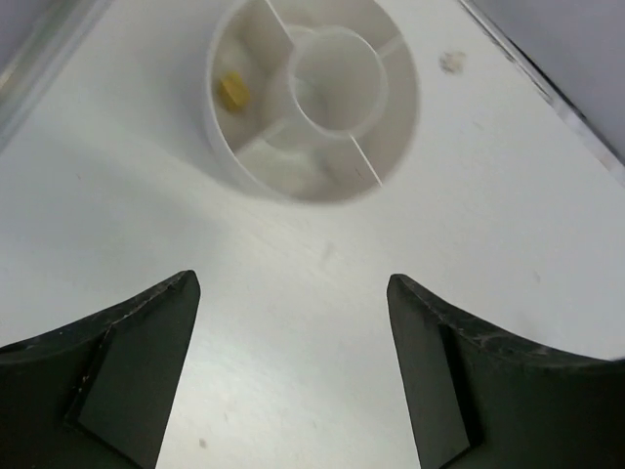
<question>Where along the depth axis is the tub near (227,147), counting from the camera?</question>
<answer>22.8 centimeters</answer>
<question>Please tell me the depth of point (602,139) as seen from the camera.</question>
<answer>46.7 centimeters</answer>
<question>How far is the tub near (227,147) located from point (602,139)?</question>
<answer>48.2 centimeters</answer>
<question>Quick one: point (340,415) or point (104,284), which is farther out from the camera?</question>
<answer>point (340,415)</answer>
